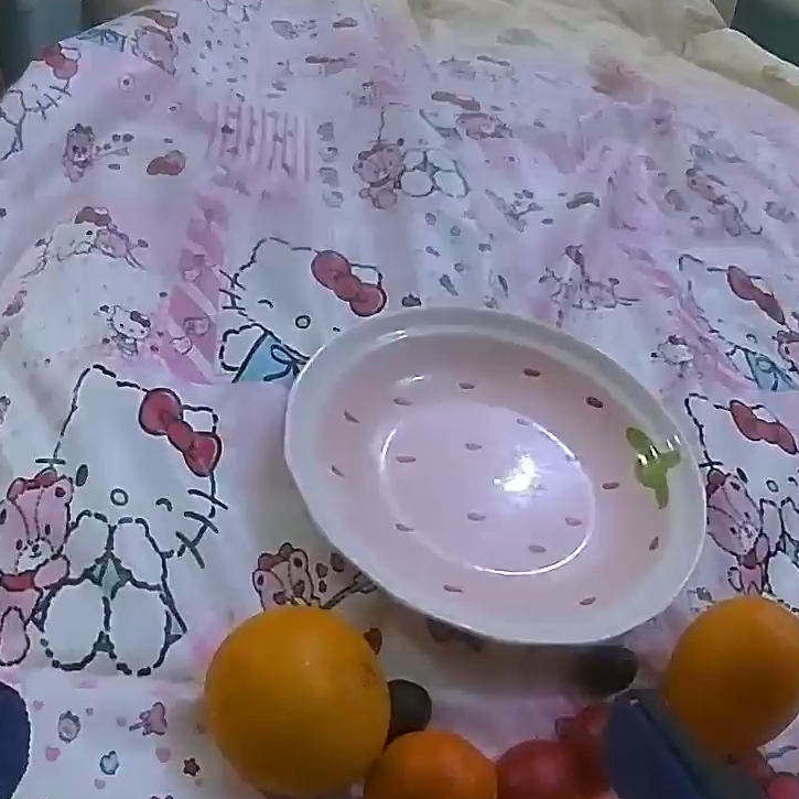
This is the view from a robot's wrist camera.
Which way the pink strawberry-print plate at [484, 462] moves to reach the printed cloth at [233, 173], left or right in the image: left.
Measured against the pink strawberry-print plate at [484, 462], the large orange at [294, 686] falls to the left in the image.
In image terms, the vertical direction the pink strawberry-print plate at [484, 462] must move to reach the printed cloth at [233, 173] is up.
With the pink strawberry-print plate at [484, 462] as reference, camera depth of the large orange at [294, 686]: closer.
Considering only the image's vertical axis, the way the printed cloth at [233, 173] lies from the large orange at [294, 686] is up.
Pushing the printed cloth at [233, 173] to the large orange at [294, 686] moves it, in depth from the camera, closer
